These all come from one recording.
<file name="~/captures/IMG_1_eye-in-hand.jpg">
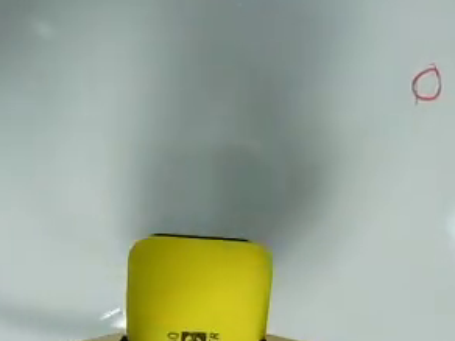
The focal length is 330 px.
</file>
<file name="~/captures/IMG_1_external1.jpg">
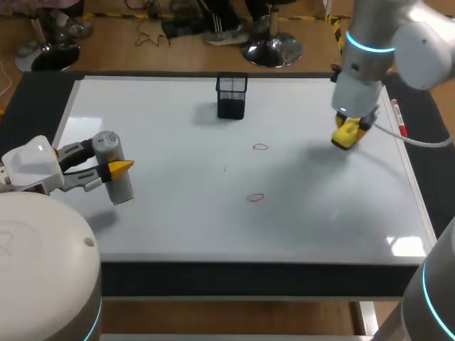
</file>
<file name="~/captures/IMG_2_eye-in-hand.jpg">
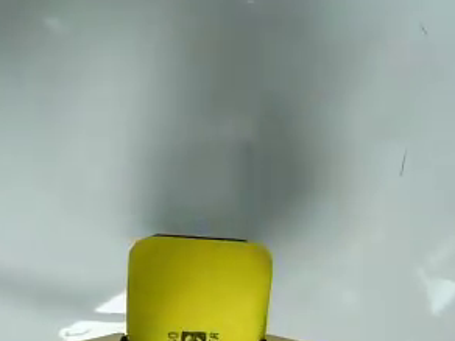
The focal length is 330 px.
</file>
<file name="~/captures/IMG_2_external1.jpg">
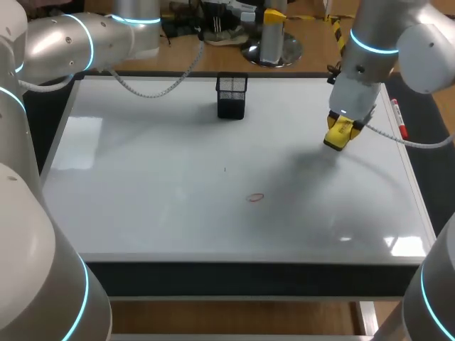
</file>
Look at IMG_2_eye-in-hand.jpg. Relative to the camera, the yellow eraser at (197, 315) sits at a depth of 91 mm.
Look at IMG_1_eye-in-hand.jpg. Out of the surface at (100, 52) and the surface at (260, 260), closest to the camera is the surface at (260, 260).
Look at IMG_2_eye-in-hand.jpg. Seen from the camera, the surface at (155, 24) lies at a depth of 191 mm.
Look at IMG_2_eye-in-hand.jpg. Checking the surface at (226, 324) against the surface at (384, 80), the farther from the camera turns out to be the surface at (384, 80).
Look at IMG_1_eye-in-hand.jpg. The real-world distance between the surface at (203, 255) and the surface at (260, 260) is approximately 18 mm.
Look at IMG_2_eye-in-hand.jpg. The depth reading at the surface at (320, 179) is 198 mm.
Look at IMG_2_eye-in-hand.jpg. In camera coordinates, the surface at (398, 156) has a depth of 211 mm.
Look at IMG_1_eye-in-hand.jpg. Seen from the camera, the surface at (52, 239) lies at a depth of 161 mm.
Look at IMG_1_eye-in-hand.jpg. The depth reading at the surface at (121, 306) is 163 mm.
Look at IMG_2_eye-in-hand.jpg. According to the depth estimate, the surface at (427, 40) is 231 mm from the camera.
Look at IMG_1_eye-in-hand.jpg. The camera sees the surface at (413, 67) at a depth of 196 mm.
